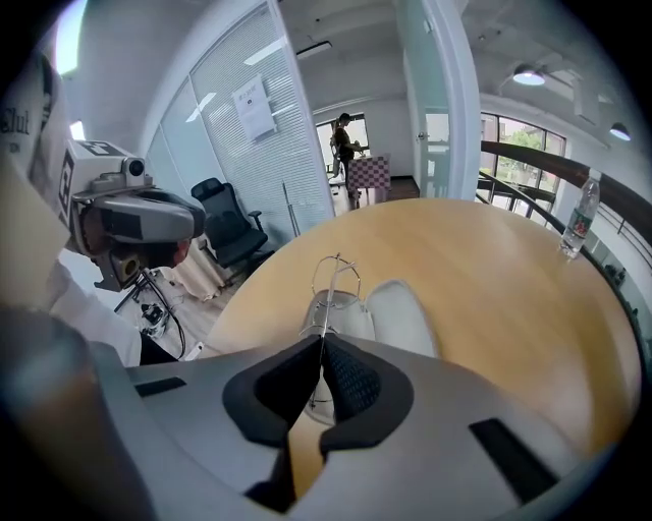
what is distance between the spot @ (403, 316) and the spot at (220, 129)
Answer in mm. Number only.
1818
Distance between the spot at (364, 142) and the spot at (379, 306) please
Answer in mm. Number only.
4090
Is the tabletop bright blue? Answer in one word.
No
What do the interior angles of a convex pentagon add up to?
The interior angles of a convex pentagon add up to 540 degrees.
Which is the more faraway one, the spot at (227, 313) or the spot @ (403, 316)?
spot at (227, 313)
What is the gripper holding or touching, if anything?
A thin metal wire-frame object
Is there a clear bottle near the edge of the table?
Yes, on the right side.
